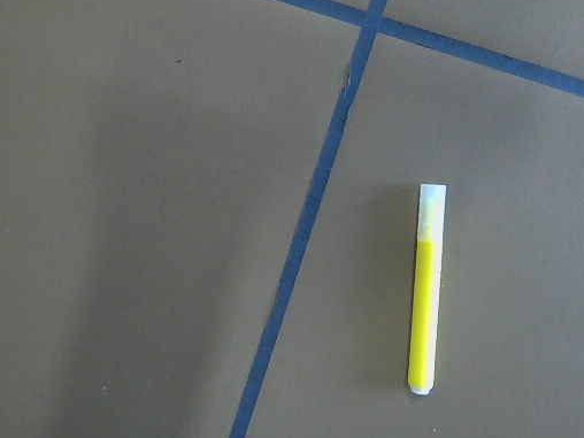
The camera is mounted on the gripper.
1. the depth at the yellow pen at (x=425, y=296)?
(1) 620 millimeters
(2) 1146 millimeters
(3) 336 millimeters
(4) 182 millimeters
3
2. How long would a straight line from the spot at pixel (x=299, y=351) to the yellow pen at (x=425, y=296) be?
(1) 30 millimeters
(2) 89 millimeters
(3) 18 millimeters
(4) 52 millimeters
2
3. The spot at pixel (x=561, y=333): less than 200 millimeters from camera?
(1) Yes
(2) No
2
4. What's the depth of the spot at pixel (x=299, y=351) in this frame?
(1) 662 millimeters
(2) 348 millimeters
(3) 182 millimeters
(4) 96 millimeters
2
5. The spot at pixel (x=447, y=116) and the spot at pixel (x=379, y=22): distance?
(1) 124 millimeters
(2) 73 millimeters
2
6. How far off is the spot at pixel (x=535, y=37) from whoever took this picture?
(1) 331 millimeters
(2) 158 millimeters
1
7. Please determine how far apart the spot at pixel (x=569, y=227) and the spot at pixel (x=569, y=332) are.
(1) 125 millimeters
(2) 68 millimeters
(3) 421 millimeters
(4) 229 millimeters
2
